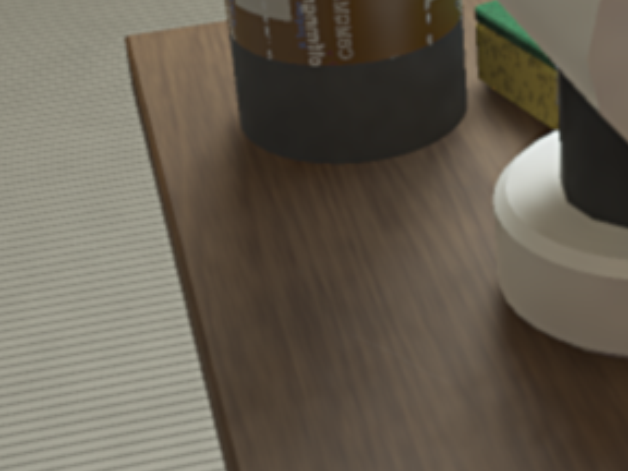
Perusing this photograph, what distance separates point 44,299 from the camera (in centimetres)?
237.9

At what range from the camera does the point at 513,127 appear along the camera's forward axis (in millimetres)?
711

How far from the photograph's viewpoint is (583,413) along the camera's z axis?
21.88 inches

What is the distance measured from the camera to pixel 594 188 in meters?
0.572

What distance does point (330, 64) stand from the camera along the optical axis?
2.224ft
